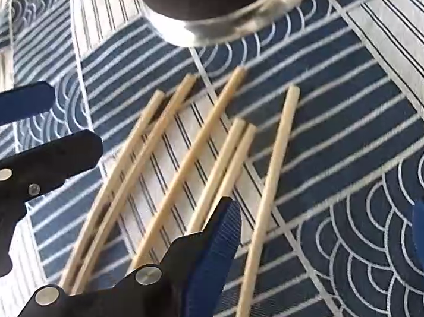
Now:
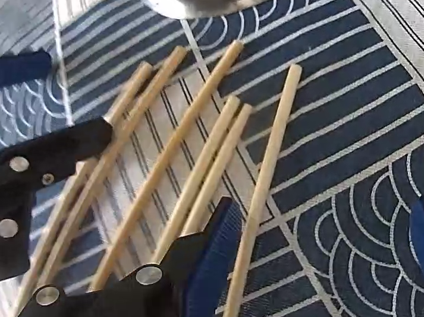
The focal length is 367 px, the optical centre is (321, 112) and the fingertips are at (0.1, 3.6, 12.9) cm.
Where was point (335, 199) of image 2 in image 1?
[333, 208]
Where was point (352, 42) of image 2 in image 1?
[346, 61]
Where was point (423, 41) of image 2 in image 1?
[412, 55]
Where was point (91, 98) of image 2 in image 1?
[112, 124]
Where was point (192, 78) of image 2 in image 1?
[202, 102]
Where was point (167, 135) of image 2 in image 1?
[182, 155]
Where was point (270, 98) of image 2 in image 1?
[272, 118]
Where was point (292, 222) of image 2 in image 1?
[296, 230]
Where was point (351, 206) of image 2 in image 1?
[348, 214]
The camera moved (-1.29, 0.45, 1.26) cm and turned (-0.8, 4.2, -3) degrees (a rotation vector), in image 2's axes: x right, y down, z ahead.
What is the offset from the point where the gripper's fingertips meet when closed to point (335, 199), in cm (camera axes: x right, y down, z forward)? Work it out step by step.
In image 1: (333, 208)
Lens distortion: small
Corrected for the turn = (333, 208) rotated by (0.8, -4.2, 3) degrees = (301, 202)
Disparity in x = 301 - 335 = -34 px
Pixels from centre = 301 - 321 = -20 px
Depth = (focal length * move right - pixels from centre * move ahead) / disparity = (367 * (-1.29) - (-20) * 1.26) / (-34) = (-473.43 - (-25.2)) / (-34) = -448.23 / (-34) = 13.2 cm
Right of the camera = (x - centre x) * depth / focal length = (335 - 321) * 13.2 / 367 = 0.5 cm
Down from the camera = (y - centre y) * depth / focal length = (199 - 112) * 13.2 / 367 = 3.1 cm
From the fingertips = (right, down, depth) - fingertips = (0.5, 3.1, 13.2) - (0.1, 3.6, 12.9) = (0.4, -0.5, 0.3) cm
Between the fingers? yes
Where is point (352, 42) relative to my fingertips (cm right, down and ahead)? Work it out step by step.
In image 1: (346, 61)
Lens distortion: small
Corrected for the turn = (346, 61) rotated by (0.8, -4.2, 3) degrees = (322, 57)
Disparity in x = 322 - 352 = -30 px
Pixels from centre = 322 - 321 = 1 px
Depth = (focal length * move right - pixels from centre * move ahead) / disparity = (367 * (-1.29) - 1 * 1.26) / (-30) = (-473.43 - 1.26) / (-30) = -474.69 / (-30) = 15.8 cm
Right of the camera = (x - centre x) * depth / focal length = (352 - 321) * 15.8 / 367 = 1.3 cm
Down from the camera = (y - centre y) * depth / focal length = (42 - 112) * 15.8 / 367 = -3.0 cm
From the fingertips = (right, down, depth) - fingertips = (1.3, -3.0, 15.8) - (0.1, 3.6, 12.9) = (1.2, -6.6, 2.9) cm
Between the fingers? no
